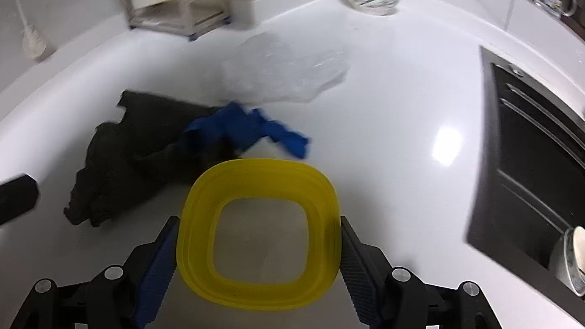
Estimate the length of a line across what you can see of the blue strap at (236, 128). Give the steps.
Actual span: about 6.8 cm
Edge pixels: (187, 127), (291, 131)
Span in pixels = sqrt((291 - 187)^2 + (131 - 127)^2) = 104 px
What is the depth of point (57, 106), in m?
0.277
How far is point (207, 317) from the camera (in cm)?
11.5
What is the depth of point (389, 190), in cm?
15.5
